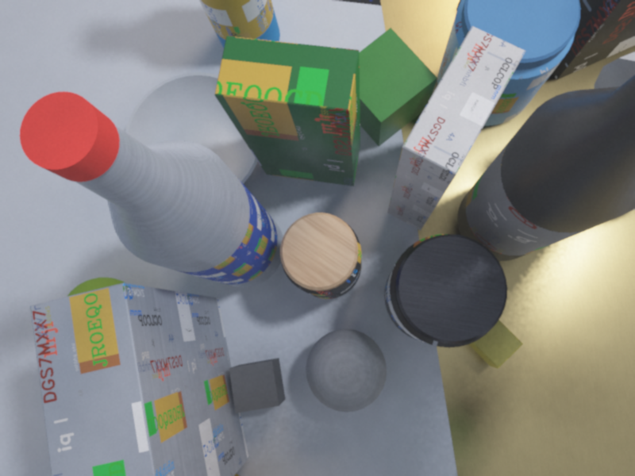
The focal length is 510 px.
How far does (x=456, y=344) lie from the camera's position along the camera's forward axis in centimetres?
35.8

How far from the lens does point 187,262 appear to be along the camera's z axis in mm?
293

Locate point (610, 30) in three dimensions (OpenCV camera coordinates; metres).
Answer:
(0.237, -0.168, 0.414)

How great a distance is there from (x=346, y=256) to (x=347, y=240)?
1.2cm

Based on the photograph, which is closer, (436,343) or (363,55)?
(436,343)

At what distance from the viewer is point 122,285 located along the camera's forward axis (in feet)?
0.945

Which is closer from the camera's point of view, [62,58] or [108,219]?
[108,219]

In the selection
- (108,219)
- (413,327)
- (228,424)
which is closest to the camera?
(413,327)

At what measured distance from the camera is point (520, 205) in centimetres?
30.9

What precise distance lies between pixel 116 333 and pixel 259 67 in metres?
0.179

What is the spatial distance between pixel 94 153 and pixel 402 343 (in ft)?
1.101

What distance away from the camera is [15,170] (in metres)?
0.517

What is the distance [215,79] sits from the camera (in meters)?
0.482

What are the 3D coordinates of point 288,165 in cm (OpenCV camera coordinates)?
(-2.5, -6.4, 44.9)

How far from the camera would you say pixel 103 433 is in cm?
27.6

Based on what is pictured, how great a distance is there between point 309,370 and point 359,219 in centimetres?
14.8

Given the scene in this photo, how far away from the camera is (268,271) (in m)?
0.453
